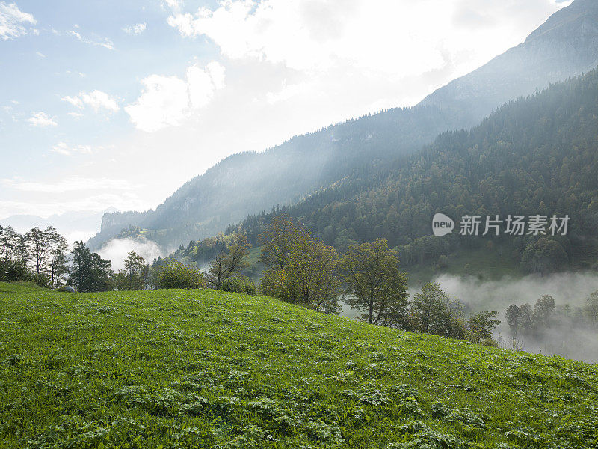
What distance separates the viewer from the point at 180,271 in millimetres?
52781

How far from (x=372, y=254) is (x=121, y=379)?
5561 cm

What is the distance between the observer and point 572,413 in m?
11.7

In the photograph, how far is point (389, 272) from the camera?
199 ft

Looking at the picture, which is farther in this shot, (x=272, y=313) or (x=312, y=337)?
(x=272, y=313)

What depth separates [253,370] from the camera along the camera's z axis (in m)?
14.3

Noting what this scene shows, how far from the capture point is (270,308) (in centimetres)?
2889

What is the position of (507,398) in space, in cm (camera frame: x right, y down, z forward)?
(970, 807, 1312)

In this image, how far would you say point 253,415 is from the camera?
1084 cm

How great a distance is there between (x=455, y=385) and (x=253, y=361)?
1049cm

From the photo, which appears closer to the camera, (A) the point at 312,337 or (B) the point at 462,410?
(B) the point at 462,410

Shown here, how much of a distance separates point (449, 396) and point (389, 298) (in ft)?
165

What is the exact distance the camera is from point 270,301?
1437 inches

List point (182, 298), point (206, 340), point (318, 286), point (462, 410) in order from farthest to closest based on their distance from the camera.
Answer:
point (318, 286) → point (182, 298) → point (206, 340) → point (462, 410)

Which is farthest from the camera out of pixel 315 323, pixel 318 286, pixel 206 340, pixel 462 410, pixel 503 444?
pixel 318 286

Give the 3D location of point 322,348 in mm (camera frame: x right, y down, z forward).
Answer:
(1542, 8103, 18516)

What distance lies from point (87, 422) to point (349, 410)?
9.39m

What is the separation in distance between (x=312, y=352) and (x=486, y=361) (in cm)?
1083

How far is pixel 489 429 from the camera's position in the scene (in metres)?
10.9

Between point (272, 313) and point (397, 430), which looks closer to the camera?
point (397, 430)

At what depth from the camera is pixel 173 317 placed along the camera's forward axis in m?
22.2

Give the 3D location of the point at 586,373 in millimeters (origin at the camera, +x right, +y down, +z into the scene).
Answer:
(15846, 8222, 15586)

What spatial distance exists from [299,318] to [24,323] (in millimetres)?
19363
